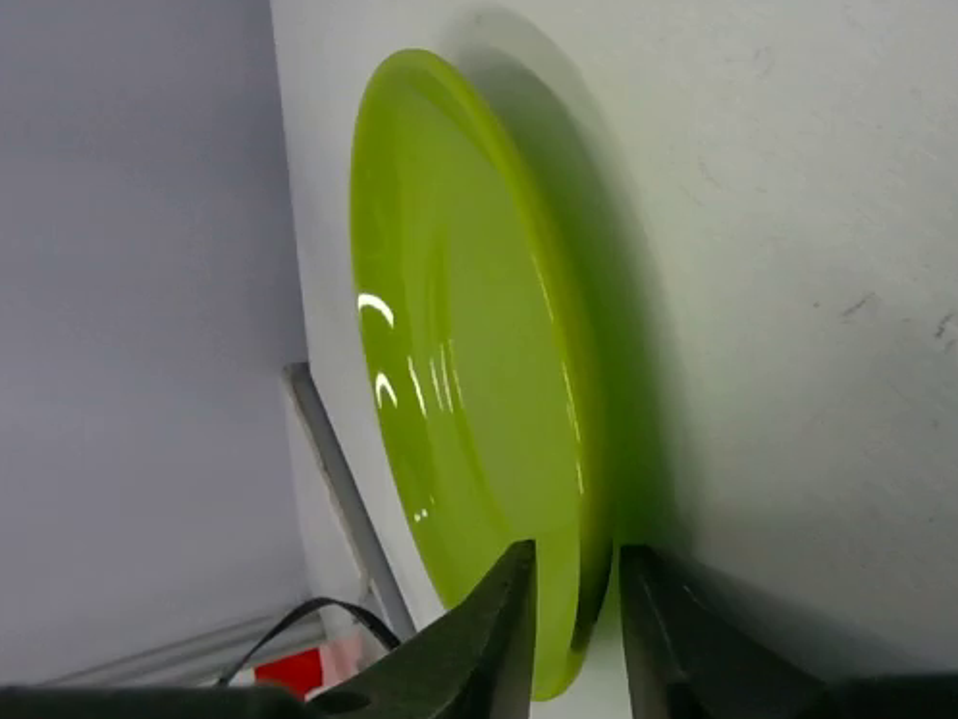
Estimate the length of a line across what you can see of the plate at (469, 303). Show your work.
Actual size ≈ 13.1 cm
Opposite edges: (416, 50), (551, 694)
Apparent size = √((551 - 416)² + (694 - 50)²) = 658 px
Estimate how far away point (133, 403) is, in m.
0.509
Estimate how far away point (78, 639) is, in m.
0.642
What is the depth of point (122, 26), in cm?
35.1
